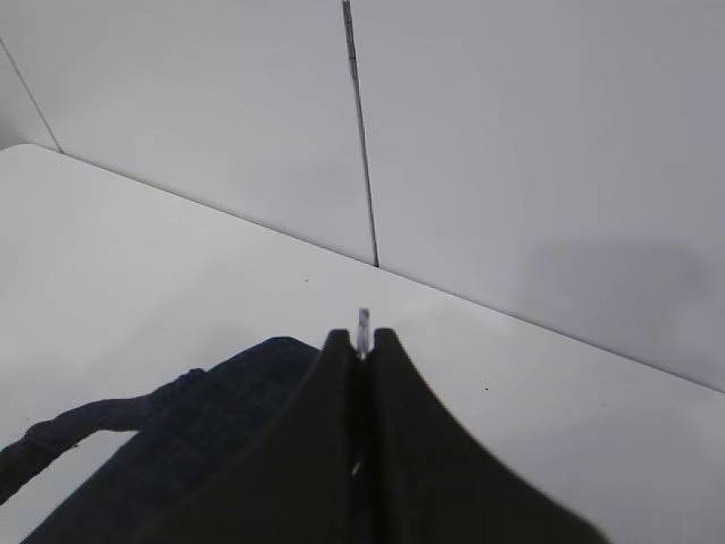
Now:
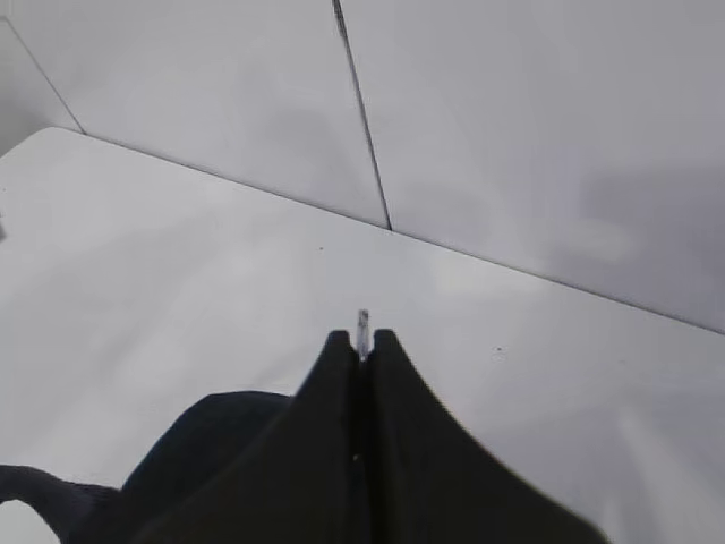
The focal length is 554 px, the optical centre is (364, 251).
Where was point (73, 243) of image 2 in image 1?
[44, 261]
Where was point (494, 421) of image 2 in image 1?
hidden
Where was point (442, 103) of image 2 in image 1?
[446, 145]
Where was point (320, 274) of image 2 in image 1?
[306, 307]
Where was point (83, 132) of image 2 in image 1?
[60, 150]
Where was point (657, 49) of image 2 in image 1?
[660, 107]
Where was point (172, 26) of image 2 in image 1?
[178, 51]
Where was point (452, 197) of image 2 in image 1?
[445, 237]
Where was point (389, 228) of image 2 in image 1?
[376, 265]
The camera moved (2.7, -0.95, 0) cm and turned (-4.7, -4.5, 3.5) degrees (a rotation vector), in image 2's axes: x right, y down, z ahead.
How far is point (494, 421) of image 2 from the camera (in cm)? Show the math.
In image 1: hidden, so can't triangulate
Depth ≈ 35.3 cm
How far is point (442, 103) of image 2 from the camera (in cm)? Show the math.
In image 1: (446, 145)
Lens distortion: small
With the camera's turn undone = (446, 145) rotated by (4.7, 4.5, -3.5) degrees = (485, 89)
Parallax in x = 485 − 442 = 43 px
Pixels from centre = 485 − 364 = 121 px
Depth = (focal length × move right − pixels from centre × move ahead) / parallax = (554 × 2.7 − 121 × 0) / 43 = (1495.8 − 0) / 43 = 1495.8 / 43 = 34.8 cm
